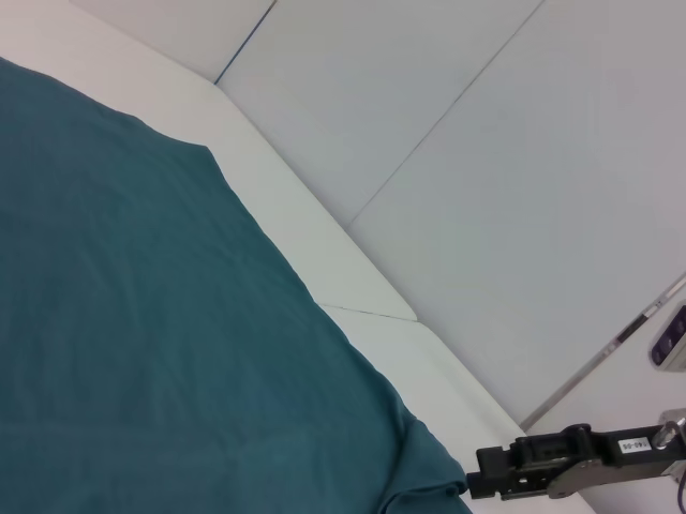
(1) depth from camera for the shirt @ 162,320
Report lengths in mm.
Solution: 428 mm.
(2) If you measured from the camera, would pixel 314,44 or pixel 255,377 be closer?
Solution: Pixel 255,377.
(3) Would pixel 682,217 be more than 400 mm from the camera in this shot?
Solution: Yes.
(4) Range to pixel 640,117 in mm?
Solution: 772 mm.
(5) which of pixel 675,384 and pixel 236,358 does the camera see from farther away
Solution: Pixel 675,384.
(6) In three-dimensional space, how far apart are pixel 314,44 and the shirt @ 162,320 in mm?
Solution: 718 mm.
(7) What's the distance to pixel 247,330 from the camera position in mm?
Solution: 499 mm.
